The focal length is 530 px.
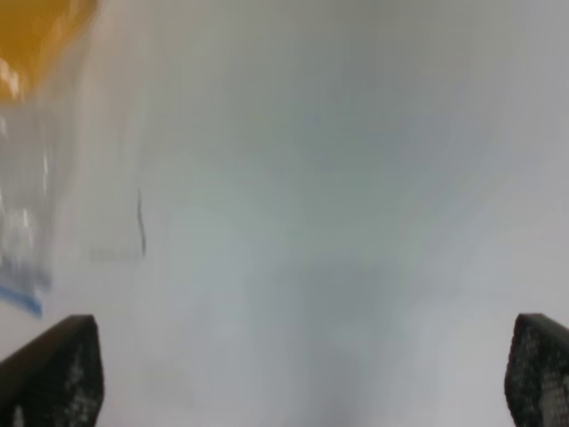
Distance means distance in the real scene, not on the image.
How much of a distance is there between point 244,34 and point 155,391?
0.233 metres

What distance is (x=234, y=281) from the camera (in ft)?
1.093

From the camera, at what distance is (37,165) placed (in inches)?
12.96

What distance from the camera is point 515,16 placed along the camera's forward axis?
28.6cm

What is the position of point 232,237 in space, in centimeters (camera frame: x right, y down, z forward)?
(-3.0, 1.3, 32.7)

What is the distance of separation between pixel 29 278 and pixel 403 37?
272 millimetres

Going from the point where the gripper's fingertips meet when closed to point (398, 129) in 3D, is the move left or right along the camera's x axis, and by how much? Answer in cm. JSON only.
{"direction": "right", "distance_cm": 6.1}

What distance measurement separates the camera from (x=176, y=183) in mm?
323

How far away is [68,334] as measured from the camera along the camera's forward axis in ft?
0.346

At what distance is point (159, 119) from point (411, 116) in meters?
0.145

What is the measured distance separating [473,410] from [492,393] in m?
0.016

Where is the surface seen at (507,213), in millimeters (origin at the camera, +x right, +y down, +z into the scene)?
(128, -2, 308)

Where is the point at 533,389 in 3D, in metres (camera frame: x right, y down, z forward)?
(0.050, 0.034, 0.108)

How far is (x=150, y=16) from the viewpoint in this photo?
30.3 centimetres

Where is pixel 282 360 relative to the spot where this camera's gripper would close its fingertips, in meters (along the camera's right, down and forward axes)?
(-0.005, 0.061, 0.222)

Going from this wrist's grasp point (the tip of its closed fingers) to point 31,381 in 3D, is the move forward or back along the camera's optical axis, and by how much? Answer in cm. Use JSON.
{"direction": "back", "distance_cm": 2.9}

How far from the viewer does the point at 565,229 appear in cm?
30.7

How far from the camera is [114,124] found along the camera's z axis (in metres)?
0.319

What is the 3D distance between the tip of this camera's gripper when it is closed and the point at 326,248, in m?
0.205

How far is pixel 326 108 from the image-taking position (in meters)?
0.305

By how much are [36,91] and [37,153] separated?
0.123 feet

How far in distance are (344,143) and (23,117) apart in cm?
19.1
